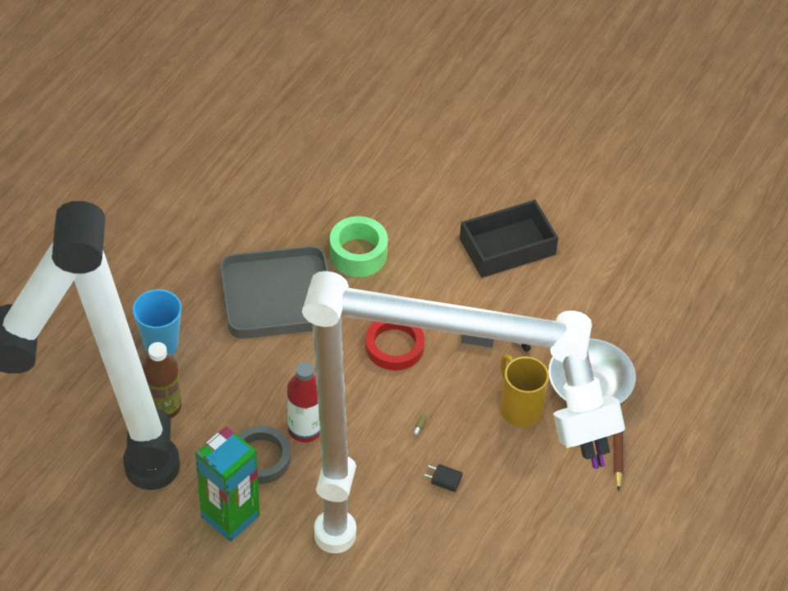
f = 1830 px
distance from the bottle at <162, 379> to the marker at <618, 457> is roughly 0.80 metres
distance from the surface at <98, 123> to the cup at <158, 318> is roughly 0.53 metres
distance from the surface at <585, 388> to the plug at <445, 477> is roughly 0.51 metres
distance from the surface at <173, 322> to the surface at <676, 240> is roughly 0.98 metres
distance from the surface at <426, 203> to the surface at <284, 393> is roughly 0.52 metres
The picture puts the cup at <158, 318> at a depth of 3.30 metres.
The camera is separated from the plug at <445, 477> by 3.14 metres.
